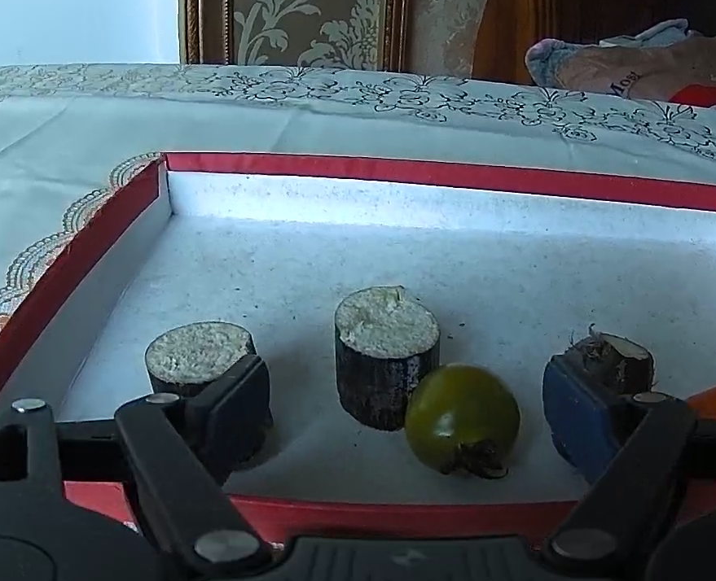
> depth check: the point at x=155, y=460 vs the point at x=567, y=309, which is farther
the point at x=567, y=309
> Is the point at x=414, y=516 more than 27 cm from where the picture was taken? True or false?
false
> How far back from the lens is the point at x=631, y=127? A rough figure will do.
about 47 cm
